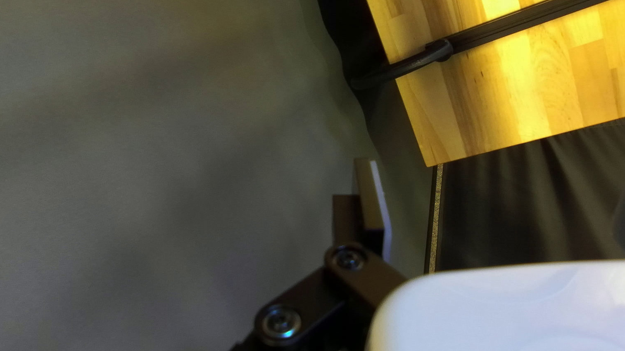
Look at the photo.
**How far does point [503, 281] lie from the point of view of this shot in inches? Round it. Digits only.**
3

**Which is the more distant of point [169, 40] and point [368, 225]?**
point [169, 40]

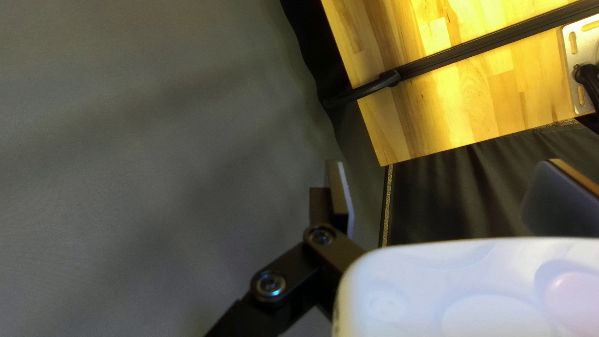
**How far does point [49, 270] lie from the point of view of this shot in inches? Round it. Digits only.**
9

**Which is the more distant of point [377, 215] and point [407, 284]?**
point [377, 215]

